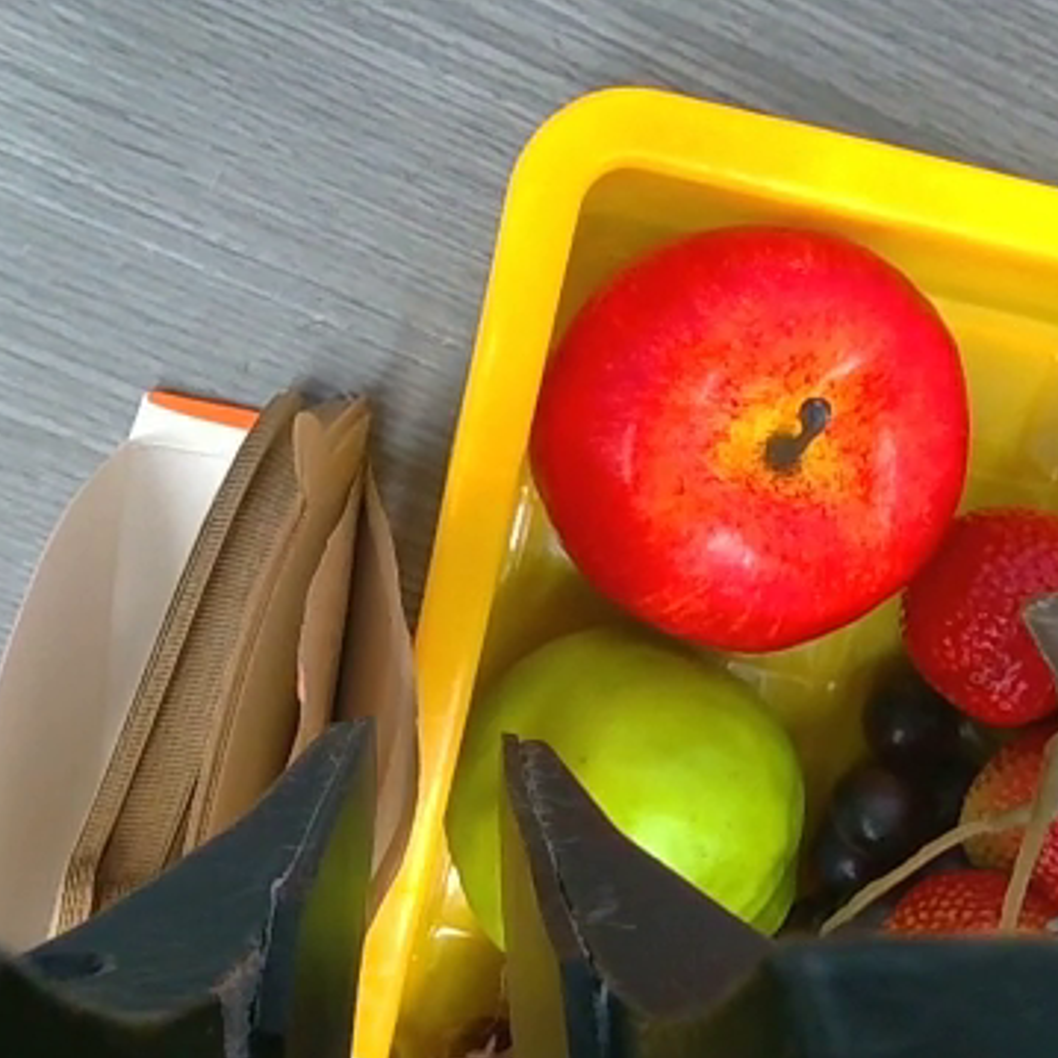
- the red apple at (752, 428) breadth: 7 cm
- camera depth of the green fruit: 21 cm
